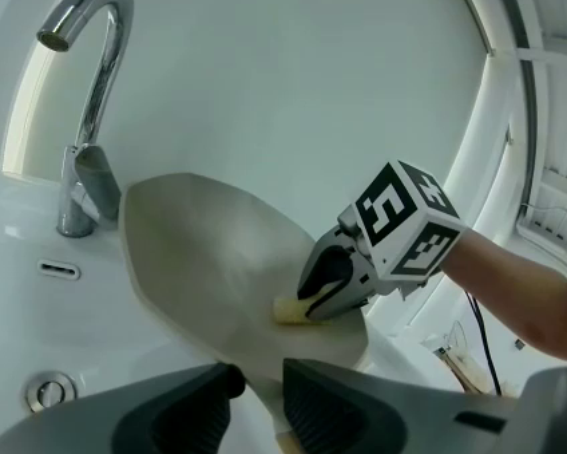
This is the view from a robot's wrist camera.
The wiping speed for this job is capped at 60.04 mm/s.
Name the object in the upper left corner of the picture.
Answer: It is a chrome faucet with a curved spout.
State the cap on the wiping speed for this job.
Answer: The wiping speed is capped at 60.04 mm/s.
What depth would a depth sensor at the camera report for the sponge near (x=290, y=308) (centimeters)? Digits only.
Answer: 25.3
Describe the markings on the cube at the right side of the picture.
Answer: The cube has black and white square marker patterns on its faces.
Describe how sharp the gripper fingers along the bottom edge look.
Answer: The dark fingers along the bottom edge look soft and slightly blurred.
